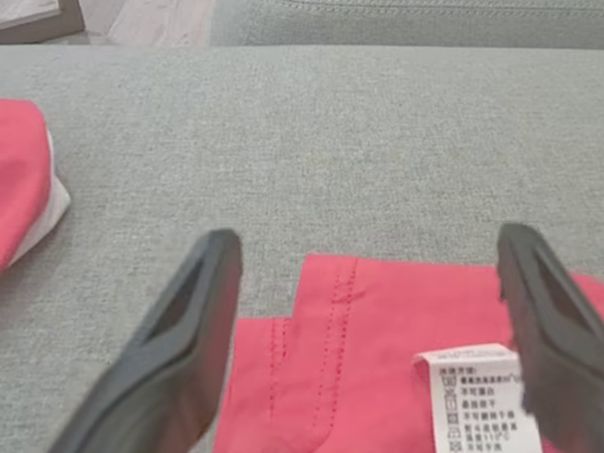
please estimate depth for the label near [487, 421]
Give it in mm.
Approx. 161 millimeters.

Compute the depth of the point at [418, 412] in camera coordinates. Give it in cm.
Approx. 17.3 centimeters.

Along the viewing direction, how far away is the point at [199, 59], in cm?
Approx. 40.0 centimeters.

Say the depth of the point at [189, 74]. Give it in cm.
Approx. 37.5 centimeters.

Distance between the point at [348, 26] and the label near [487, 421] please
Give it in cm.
Approx. 44.9 centimeters.

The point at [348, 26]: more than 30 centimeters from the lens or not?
Yes.

